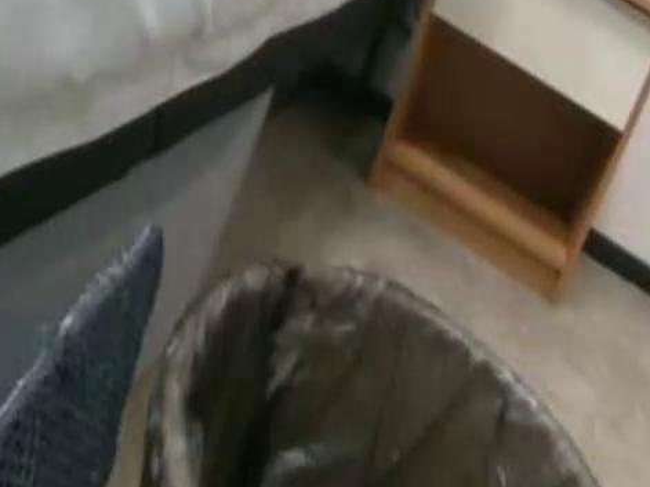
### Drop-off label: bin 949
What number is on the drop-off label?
949

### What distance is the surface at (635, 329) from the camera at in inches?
about 51.3 inches

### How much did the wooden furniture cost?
The photo can't show that.

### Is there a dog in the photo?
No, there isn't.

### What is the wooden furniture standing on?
The beige floor.

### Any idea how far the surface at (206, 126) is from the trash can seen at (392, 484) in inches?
about 13.8 inches

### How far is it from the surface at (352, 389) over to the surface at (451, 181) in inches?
about 34.4 inches

